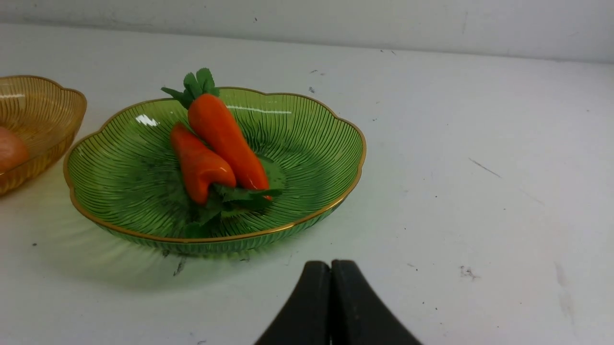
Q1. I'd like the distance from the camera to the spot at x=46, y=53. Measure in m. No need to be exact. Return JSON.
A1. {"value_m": 0.62}

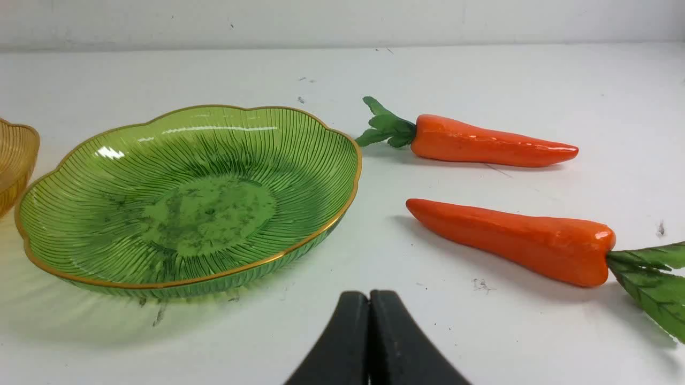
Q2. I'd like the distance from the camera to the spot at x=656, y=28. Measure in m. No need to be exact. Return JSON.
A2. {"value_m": 0.69}

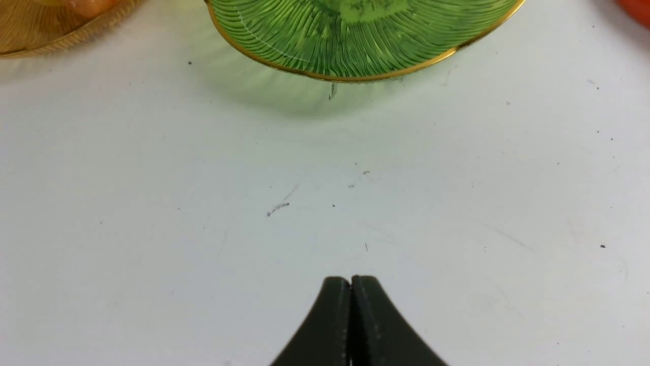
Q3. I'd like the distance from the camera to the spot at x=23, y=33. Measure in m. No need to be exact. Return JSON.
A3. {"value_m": 0.38}

